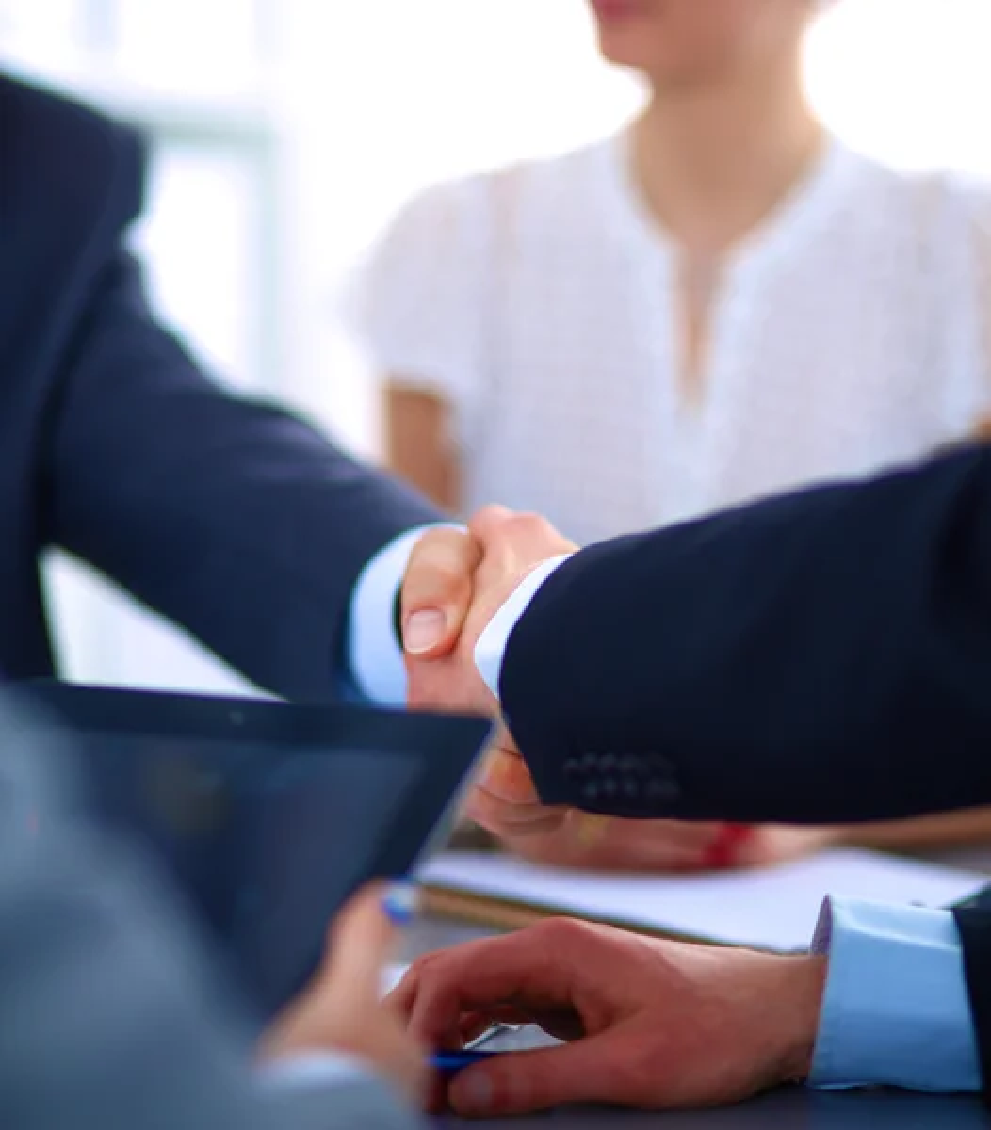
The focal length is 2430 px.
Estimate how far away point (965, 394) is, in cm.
200.2
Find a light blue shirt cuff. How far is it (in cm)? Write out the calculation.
Pixel: (893, 1000)
Opposite edges: (869, 903), (916, 1089)
Size in pixels = √((916 - 869)² + (1089 - 903)²) = 192 px
True size ≈ 7.2 cm
Depth = focal length · true size / size in pixels = 2430 · 7.2 / 192 = 91.1 cm
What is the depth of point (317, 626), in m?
1.319
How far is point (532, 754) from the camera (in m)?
0.939
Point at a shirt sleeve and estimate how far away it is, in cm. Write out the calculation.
Pixel: (428, 294)
Opposite edges: (415, 387), (441, 185)
Size in pixels = √((441 - 415)² + (387 - 185)²) = 204 px
True size ≈ 18.3 cm
Depth = focal length · true size / size in pixels = 2430 · 18.3 / 204 = 218.0 cm
